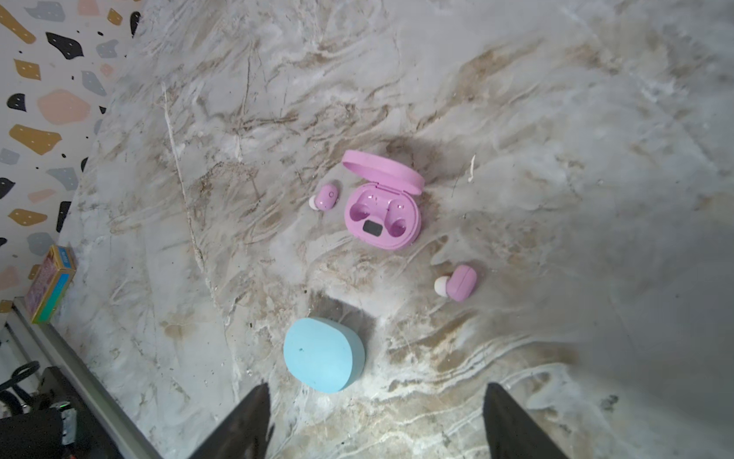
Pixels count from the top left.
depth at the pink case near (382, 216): 21 cm
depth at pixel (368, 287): 22 cm
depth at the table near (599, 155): 17 cm
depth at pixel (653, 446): 13 cm
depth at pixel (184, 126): 39 cm
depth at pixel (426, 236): 21 cm
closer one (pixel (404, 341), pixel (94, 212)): pixel (404, 341)
